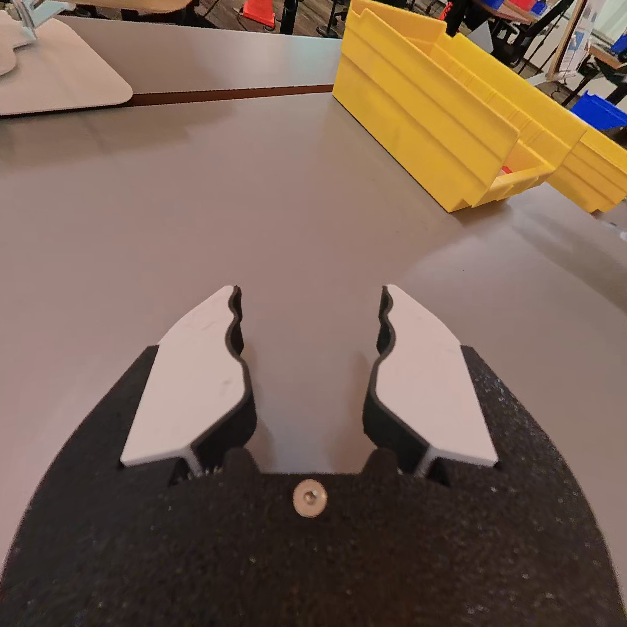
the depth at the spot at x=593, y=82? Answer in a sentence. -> It's 352.4cm away.
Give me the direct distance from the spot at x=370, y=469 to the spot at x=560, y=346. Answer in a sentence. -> The distance is about 32.5cm.
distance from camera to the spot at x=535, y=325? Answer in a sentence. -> Its depth is about 28.5cm.
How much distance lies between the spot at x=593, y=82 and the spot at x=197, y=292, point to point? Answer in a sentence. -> They're about 578.5cm apart.
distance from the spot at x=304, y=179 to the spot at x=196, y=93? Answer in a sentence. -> My estimate is 16.8cm.
